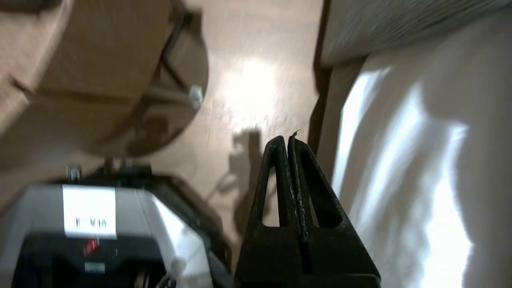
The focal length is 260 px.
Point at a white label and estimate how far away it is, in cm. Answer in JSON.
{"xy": [89, 201], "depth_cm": 54.2}
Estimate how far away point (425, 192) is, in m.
0.259
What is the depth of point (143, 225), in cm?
54.6
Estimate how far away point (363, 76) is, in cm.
40.2
